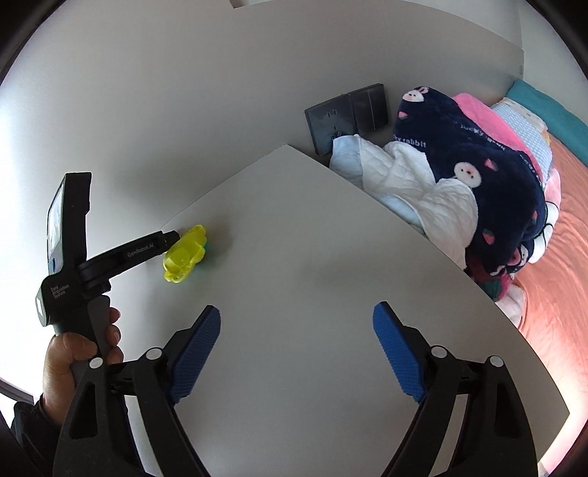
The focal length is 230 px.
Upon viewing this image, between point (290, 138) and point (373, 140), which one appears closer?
point (290, 138)

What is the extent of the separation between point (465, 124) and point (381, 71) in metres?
0.17

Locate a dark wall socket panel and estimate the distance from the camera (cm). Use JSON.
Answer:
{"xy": [349, 109], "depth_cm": 30.8}

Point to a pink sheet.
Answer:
(559, 256)

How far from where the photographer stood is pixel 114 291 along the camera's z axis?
0.25 metres

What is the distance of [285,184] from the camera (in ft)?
0.84

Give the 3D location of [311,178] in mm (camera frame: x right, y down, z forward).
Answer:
(18, -79, 249)

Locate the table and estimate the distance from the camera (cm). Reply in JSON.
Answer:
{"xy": [312, 256], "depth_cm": 19.3}

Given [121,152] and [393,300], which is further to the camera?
[121,152]

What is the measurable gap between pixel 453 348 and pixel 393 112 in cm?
42.3

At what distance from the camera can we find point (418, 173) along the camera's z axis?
0.29 metres

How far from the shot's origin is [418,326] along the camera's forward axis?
13.7cm

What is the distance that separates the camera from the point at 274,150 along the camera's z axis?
0.30m

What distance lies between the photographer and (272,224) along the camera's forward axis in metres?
0.23

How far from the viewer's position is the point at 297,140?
0.31 metres

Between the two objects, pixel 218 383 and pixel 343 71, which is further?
pixel 343 71

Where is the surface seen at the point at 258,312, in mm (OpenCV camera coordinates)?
(-30, 52, 177)

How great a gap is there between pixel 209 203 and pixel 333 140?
214mm

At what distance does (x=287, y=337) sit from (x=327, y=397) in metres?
0.06

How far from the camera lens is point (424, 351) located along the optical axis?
70mm
